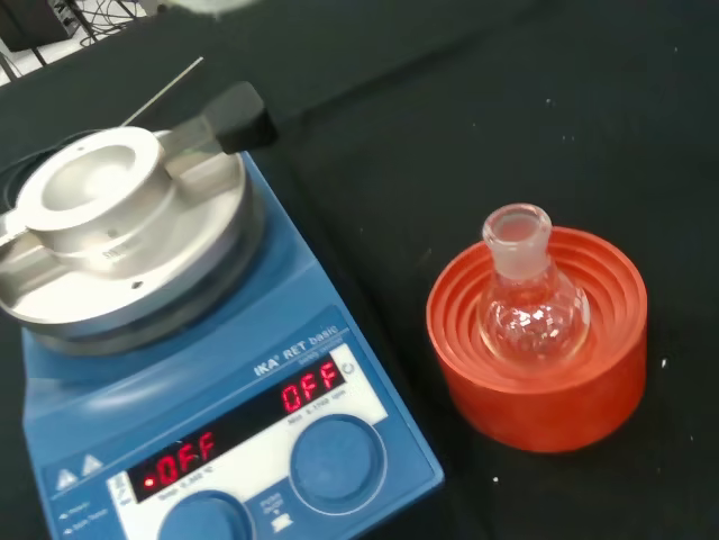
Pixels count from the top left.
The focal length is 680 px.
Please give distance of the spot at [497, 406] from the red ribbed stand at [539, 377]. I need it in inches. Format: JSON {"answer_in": 0.9}
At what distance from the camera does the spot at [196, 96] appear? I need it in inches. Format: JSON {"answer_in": 24.5}
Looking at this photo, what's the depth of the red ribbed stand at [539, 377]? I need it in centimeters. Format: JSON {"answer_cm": 28.4}
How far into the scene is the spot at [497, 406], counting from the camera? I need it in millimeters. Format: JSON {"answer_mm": 289}
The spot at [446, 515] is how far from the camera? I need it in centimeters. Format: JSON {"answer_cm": 29.9}
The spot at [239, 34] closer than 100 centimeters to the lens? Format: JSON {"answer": true}
